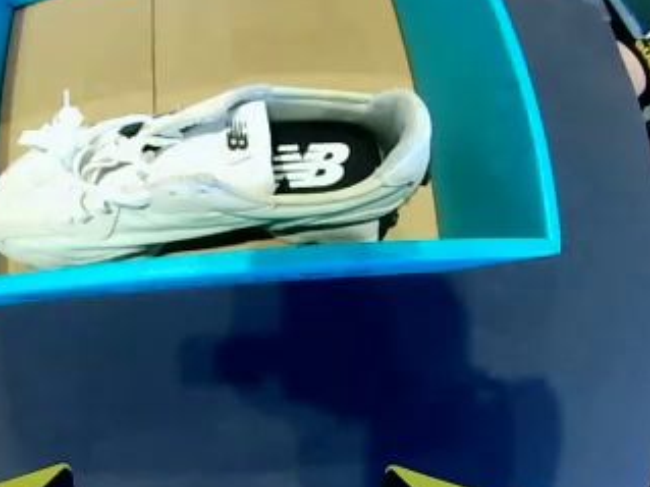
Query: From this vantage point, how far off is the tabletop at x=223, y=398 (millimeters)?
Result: 291 millimeters.
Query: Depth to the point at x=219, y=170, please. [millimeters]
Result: The depth is 202 millimeters.
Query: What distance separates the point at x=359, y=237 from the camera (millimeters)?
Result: Approximately 252 millimeters.
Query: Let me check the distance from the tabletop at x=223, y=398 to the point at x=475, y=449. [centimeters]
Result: About 21.6 centimeters, straight-line.
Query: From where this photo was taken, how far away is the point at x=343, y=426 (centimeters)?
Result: It's 30.2 centimeters away.
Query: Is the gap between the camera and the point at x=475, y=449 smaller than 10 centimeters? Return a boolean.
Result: false
